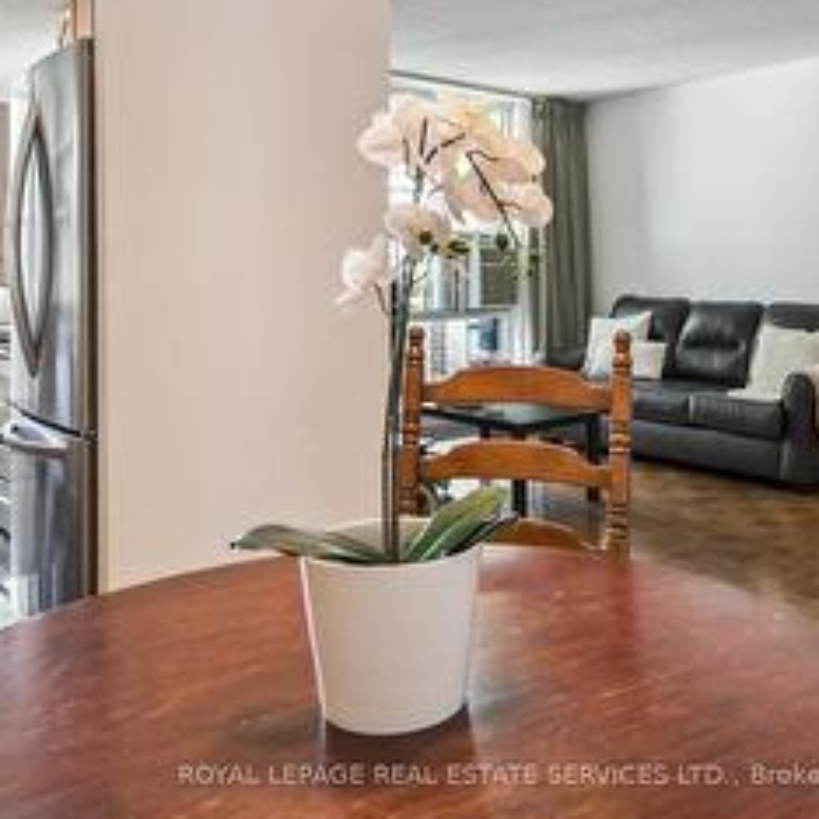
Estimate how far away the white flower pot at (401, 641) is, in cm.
87.5
